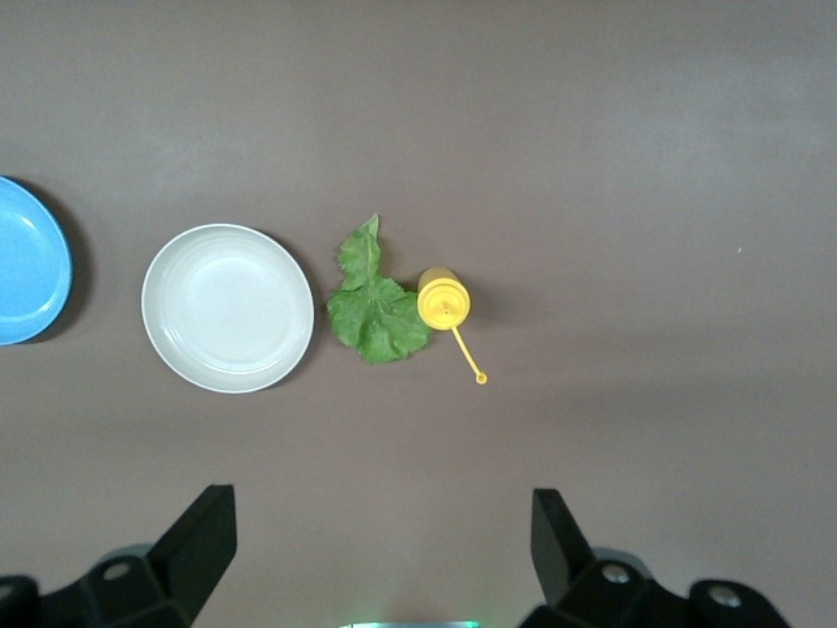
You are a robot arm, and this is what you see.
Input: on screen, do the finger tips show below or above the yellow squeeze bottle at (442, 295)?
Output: Below.
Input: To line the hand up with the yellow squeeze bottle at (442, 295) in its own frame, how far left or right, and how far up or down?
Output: Right 3.2 centimetres, then up 4.5 centimetres.
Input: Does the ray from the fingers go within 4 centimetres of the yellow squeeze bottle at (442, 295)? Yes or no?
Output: No.
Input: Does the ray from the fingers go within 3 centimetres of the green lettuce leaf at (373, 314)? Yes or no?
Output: No.
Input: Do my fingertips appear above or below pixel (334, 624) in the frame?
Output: Above.
